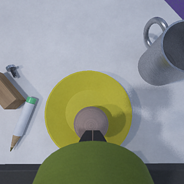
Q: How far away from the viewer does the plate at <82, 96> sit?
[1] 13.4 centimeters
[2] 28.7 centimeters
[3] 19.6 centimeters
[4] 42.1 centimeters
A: 2
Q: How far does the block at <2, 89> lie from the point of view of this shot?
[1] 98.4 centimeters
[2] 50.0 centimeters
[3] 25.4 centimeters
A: 3
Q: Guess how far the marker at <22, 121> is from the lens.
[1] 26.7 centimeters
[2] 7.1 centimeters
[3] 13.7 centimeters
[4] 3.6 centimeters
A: 1
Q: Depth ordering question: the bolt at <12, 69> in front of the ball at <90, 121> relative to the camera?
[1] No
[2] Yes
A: 1
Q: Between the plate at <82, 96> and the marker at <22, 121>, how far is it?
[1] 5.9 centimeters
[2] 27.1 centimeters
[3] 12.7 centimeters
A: 3
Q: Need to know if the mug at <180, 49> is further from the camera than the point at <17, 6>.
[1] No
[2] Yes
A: 1
